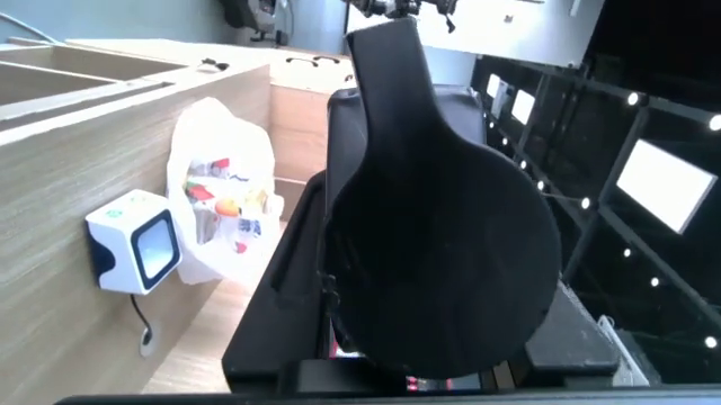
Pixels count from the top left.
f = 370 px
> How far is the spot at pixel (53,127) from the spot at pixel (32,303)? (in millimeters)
My estimate is 188 millimeters.
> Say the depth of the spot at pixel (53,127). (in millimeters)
That's 372 millimeters.
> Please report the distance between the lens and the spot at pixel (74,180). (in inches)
I'd estimate 16.2 inches.
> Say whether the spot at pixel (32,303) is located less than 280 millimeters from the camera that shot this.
No
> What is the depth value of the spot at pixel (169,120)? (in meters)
I'd say 0.570 meters.
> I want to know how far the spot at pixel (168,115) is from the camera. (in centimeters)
56.4 centimeters from the camera.
